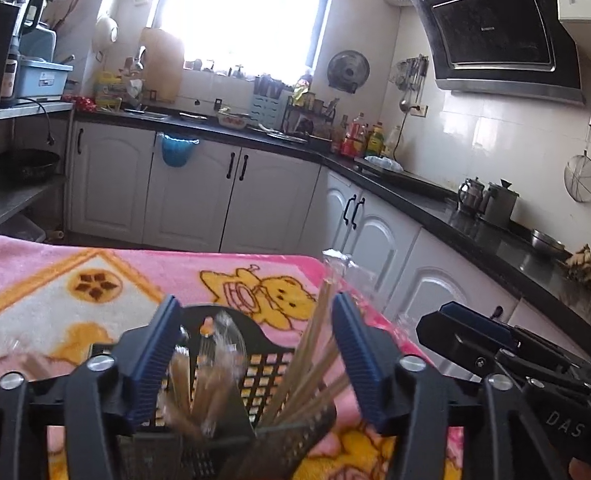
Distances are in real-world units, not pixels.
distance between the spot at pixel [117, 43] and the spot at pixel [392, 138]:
178.6 centimeters
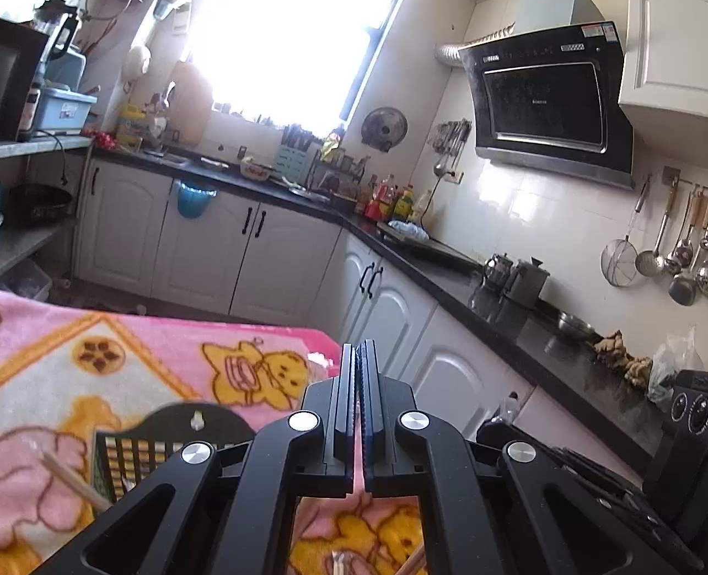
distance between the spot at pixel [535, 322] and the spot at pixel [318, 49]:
200.2 centimeters
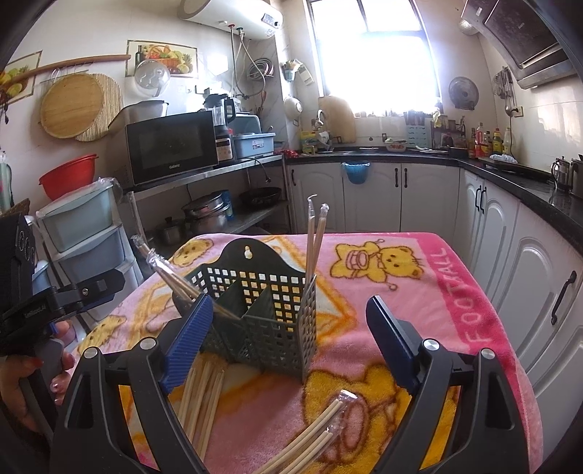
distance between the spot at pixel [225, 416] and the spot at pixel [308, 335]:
14.7 centimeters
